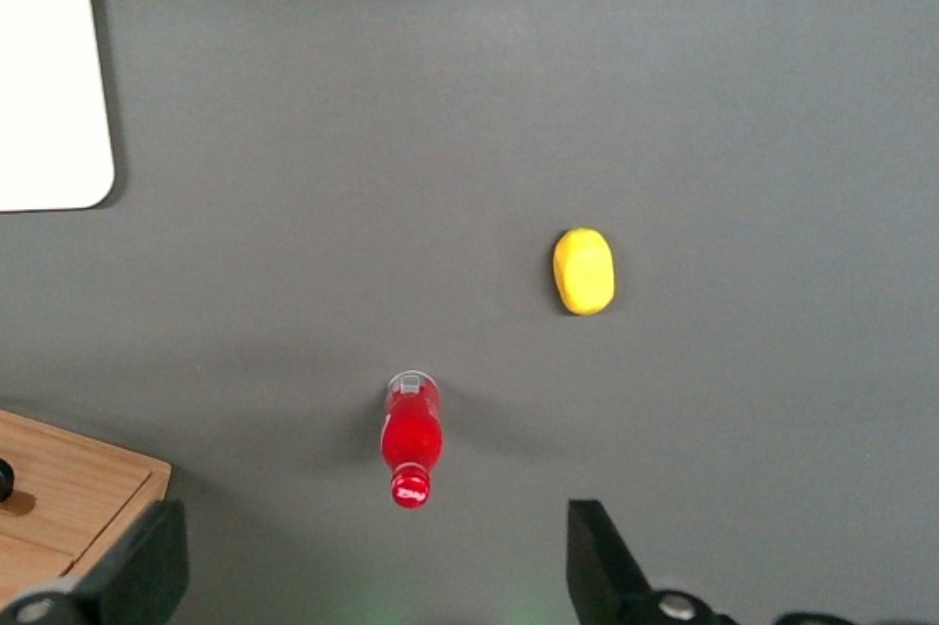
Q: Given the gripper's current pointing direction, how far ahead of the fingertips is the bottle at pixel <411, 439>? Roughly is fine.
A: That'd be 34 centimeters.
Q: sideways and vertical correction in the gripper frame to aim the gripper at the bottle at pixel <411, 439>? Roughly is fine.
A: Go 1 centimeter to the right and 11 centimeters down.
